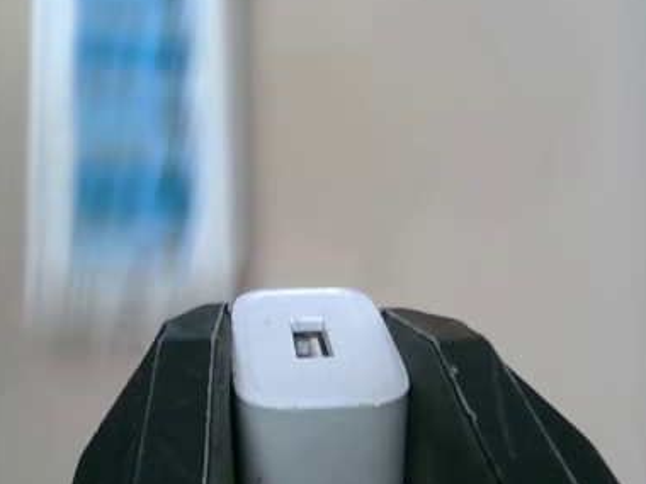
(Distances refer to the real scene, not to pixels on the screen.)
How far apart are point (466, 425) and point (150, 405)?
3.2 cm

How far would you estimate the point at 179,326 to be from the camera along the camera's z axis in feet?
0.277

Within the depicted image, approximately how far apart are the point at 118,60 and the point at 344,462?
13.8 cm

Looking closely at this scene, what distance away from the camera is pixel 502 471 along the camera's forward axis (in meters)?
0.064

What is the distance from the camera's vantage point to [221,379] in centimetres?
7.5

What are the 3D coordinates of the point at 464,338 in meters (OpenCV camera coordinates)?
(0.017, 0.012, 0.082)

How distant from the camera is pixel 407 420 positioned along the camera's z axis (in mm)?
84

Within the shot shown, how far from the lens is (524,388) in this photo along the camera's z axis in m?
0.074

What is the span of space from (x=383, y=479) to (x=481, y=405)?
0.063 ft

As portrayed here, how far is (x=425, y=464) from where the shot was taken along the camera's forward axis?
0.254 feet

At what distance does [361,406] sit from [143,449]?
1.06 inches

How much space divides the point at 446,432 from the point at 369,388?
12 millimetres

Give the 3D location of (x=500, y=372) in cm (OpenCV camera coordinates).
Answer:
(1.9, 1.4, 7.6)

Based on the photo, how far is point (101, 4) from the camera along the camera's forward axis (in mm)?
179

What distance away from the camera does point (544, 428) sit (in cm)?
6.9

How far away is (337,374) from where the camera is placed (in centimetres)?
8.4

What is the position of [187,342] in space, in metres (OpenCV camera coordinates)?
(-0.016, 0.012, 0.080)
